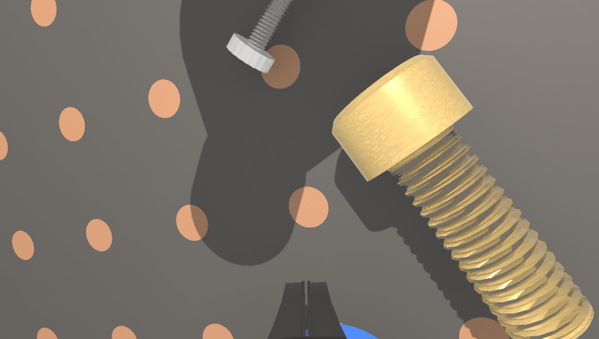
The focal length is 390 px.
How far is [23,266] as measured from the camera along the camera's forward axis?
0.18 meters

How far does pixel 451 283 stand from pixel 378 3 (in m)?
0.08

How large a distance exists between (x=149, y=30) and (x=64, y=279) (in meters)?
0.11

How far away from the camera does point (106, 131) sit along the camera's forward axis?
0.15 m

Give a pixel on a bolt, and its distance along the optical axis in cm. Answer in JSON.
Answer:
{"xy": [460, 198], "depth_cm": 8.9}

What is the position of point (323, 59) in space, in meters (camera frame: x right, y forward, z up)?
(0.007, 0.119, 0.033)

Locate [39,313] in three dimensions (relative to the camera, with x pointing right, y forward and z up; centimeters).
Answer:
(-11.9, 17.8, -6.5)

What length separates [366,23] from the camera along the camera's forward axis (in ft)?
0.37

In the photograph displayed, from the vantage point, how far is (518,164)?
0.346ft

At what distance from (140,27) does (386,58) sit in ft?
0.29

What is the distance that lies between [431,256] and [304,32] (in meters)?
0.08

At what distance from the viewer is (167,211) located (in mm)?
146

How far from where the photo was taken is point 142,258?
0.15 metres

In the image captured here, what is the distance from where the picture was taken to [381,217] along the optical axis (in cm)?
12.0

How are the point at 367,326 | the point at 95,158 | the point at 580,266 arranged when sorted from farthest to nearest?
the point at 95,158
the point at 367,326
the point at 580,266

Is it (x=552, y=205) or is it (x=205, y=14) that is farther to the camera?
(x=205, y=14)

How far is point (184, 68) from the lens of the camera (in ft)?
0.44

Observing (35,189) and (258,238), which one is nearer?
(258,238)
